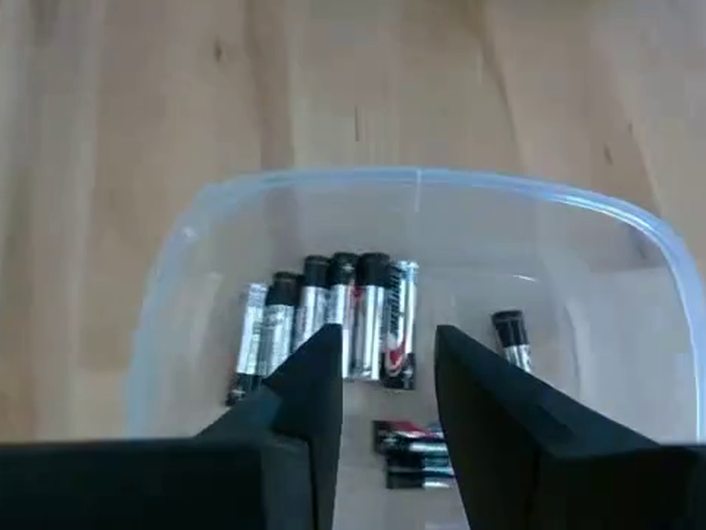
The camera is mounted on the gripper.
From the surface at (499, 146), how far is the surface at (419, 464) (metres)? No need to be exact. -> The distance is about 0.12 m.
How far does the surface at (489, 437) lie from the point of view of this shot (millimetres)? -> It's about 74 mm away.
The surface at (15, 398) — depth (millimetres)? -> About 172 mm.
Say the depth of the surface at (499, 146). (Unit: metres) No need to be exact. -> Looks like 0.18 m.
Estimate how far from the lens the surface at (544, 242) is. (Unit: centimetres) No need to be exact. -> The camera is 17 cm from the surface at (544, 242).
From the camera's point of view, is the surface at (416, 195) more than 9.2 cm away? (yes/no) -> Yes
